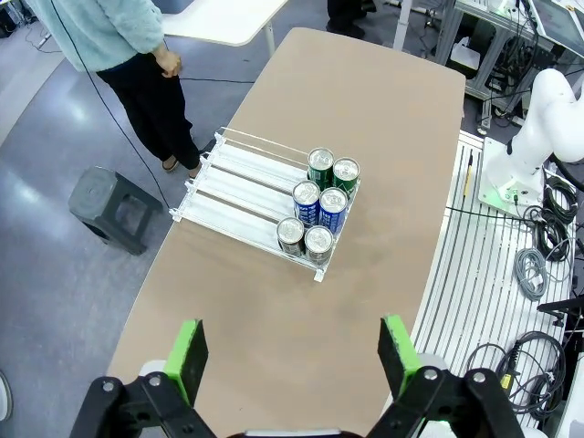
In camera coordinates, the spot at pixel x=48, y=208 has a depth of 183.6 centimeters.
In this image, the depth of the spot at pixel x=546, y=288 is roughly 74.1 centimeters.
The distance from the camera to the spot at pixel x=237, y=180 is 77.7 centimeters.
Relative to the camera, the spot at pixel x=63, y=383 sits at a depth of 140.1 centimeters.
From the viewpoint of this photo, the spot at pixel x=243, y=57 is 217.8 centimeters away.
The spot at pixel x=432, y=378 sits 9.5 centimeters from the camera.
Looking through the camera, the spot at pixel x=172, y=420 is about 7.7 centimeters away.
